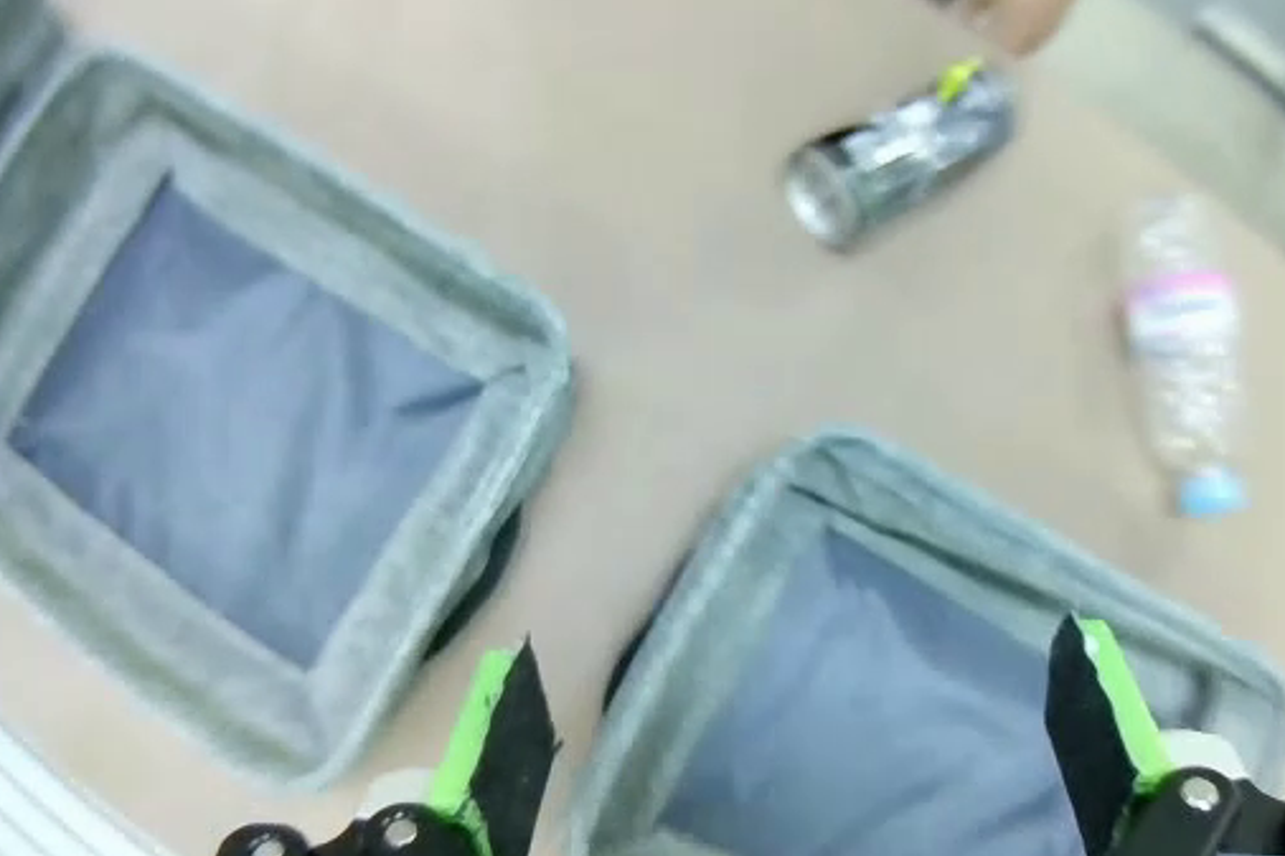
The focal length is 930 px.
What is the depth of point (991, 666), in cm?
43.0
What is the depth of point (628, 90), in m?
0.45
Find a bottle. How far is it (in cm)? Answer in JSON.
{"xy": [1184, 321], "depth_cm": 44.5}
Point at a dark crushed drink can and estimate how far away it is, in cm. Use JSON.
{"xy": [857, 179], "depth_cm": 41.8}
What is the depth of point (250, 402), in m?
0.39
